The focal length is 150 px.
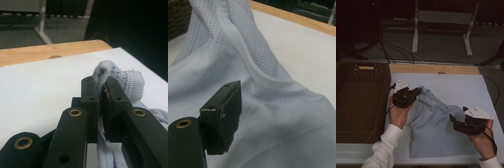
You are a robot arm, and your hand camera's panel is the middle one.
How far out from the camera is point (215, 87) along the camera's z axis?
0.216 m

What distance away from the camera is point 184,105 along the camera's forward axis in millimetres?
214

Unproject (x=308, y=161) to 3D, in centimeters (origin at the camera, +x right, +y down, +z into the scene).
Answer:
(6.6, 9.0, 16.9)

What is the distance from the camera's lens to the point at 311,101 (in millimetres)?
215

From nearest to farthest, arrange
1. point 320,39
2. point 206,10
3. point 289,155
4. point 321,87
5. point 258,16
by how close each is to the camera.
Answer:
point 289,155
point 206,10
point 321,87
point 320,39
point 258,16

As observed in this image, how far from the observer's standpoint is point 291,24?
1.327ft

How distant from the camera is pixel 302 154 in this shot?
0.573 ft

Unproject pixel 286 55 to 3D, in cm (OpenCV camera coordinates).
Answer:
(7.4, -6.1, 31.8)

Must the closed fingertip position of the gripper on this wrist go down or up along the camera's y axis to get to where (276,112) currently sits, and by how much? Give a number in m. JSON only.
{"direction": "down", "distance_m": 0.032}

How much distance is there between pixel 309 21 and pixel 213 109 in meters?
0.486

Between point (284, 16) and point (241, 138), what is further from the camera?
point (284, 16)

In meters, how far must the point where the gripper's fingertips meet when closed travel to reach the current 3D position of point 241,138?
0.098

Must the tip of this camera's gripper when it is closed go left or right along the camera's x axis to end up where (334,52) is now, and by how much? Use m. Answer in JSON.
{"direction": "right", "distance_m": 0.160}

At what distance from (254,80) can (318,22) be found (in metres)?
0.378

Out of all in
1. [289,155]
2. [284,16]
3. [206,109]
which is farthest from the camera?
[284,16]

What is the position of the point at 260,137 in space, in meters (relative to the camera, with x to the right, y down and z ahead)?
(0.010, 0.065, 0.184)

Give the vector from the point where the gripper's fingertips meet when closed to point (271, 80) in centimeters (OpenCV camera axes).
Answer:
(0.0, -1.1, 8.8)

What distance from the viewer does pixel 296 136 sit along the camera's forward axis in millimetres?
189

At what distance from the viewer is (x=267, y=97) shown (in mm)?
205

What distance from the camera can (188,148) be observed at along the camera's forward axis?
54 millimetres

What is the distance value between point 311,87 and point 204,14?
197mm

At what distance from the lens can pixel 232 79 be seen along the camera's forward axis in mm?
211

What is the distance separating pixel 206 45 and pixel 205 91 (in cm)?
6.1

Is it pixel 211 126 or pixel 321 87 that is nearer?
pixel 211 126

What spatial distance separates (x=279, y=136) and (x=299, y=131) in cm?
2.8

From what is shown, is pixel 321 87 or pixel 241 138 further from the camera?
pixel 321 87

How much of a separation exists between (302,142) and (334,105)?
93 millimetres
